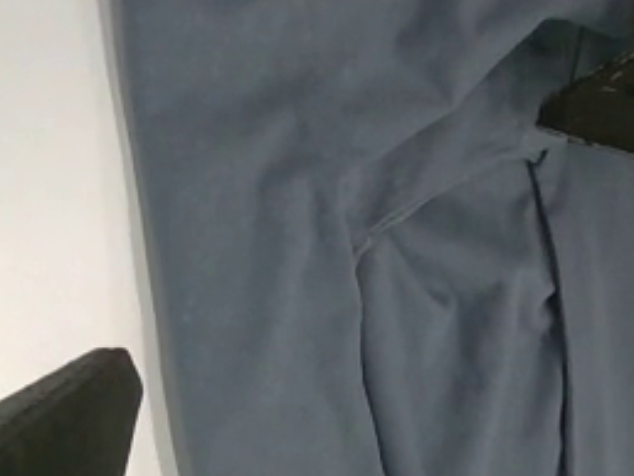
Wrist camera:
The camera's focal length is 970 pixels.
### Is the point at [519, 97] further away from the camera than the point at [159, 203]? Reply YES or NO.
YES

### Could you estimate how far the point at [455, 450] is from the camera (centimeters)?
40.6

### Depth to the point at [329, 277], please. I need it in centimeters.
35.5

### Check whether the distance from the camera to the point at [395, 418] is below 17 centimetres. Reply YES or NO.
NO

